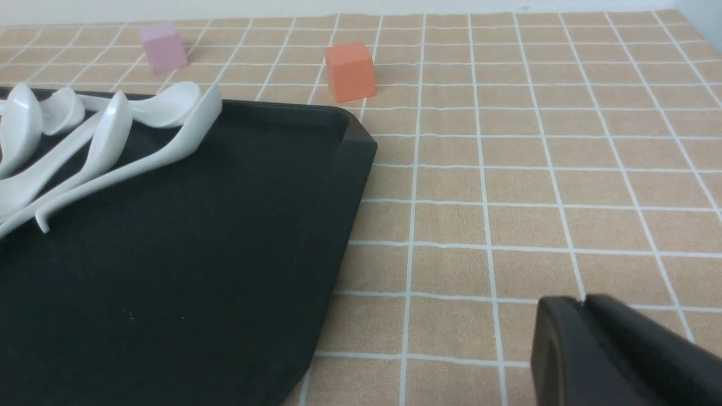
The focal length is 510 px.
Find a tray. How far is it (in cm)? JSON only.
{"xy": [168, 282], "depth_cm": 30.9}
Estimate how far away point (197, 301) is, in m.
0.297
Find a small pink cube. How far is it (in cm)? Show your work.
Position in the image: (163, 46)
Edges: (156, 24), (170, 70)
Size in the image = √((170 - 156)² + (70 - 24)²) = 48 px
Physical size ≈ 4.4 cm
Distance from the camera = focal length × physical size / size in the image = 510 × 4.4 / 48 = 46.8 cm
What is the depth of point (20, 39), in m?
0.582
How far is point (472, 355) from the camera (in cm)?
26.3
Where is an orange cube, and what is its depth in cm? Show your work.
Position in the image: (350, 71)
Edges: (345, 43), (355, 100)
Size in the image = √((355 - 345)² + (100 - 43)²) = 58 px
Physical size ≈ 4.9 cm
Distance from the camera = focal length × physical size / size in the image = 510 × 4.9 / 58 = 43.1 cm
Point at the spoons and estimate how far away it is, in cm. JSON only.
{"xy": [101, 141], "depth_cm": 38.0}
